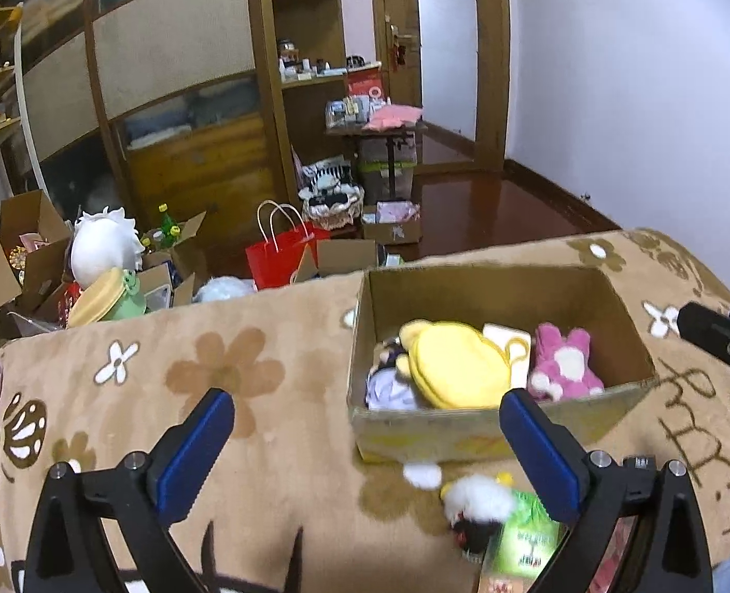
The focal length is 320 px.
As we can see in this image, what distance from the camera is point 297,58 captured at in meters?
1.063

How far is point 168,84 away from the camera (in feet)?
2.693

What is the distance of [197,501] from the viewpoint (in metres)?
0.227

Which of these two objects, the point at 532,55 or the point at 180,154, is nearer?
the point at 180,154

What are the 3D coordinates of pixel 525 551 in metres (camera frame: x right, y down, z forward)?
(0.110, 0.175, 0.146)

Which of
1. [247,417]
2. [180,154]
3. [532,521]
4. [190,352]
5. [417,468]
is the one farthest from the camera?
[180,154]

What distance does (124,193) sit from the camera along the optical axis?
1.013 metres

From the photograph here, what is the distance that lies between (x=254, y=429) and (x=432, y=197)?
1.704 meters

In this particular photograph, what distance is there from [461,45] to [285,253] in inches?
69.88

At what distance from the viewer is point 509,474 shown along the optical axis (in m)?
0.233

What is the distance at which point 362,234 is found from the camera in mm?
1274

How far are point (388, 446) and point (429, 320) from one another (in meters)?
0.144

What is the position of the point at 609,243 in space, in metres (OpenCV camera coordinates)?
(0.464, -0.103, 0.473)

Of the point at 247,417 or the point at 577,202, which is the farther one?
the point at 577,202

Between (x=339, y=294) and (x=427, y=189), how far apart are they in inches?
63.59

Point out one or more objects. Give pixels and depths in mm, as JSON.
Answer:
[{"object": "small white-and-black plush", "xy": [475, 505], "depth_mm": 187}, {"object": "white plush", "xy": [104, 246], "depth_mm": 628}, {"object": "green-and-yellow toy", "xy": [112, 301], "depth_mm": 539}, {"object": "pink-and-white plush", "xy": [563, 363], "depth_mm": 254}, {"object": "yellow plush", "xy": [454, 366], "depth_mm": 226}, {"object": "green packet", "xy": [524, 537], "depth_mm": 154}]

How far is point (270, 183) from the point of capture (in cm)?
126.0

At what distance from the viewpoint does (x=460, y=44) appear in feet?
4.793
